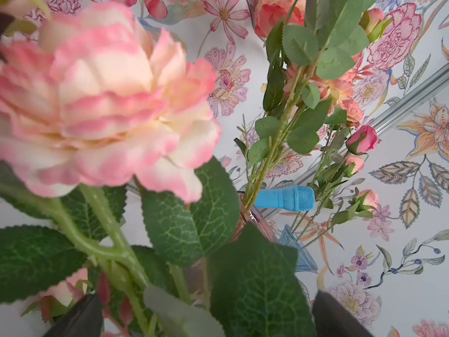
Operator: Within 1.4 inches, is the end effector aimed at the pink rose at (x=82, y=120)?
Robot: no
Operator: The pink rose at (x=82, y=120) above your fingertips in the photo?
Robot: yes
